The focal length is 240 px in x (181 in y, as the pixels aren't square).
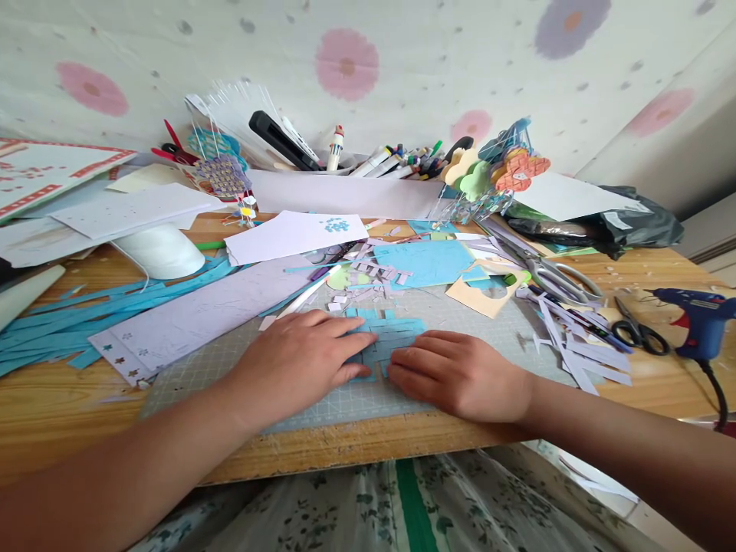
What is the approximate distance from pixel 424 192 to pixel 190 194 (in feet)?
1.09

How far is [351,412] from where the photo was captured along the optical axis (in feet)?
0.71

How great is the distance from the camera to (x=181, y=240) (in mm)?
289

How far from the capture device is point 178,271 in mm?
298

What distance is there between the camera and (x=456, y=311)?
0.30 meters

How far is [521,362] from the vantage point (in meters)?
0.27

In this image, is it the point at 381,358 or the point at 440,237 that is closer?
the point at 381,358

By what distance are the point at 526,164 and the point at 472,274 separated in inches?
8.20

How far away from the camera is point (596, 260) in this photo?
0.43m

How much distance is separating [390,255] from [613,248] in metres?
0.38

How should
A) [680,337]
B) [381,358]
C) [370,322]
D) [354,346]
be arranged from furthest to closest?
1. [680,337]
2. [370,322]
3. [381,358]
4. [354,346]

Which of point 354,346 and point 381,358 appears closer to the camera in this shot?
point 354,346

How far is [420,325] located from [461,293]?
9.2 centimetres

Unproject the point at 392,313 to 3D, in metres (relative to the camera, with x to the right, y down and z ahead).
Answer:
(0.032, 0.062, 0.295)

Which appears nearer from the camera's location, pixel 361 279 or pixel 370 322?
pixel 370 322

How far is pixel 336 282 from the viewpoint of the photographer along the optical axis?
1.066 feet

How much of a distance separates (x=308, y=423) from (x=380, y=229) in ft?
1.18

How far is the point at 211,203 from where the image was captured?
0.27m

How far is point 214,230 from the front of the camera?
406mm

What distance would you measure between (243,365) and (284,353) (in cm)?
3.3

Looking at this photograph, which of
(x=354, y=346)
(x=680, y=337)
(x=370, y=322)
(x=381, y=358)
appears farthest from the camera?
(x=680, y=337)

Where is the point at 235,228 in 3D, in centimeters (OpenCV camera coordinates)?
(-21.9, -10.6, 40.9)

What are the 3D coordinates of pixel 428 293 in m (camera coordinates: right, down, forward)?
(0.084, 0.033, 0.324)
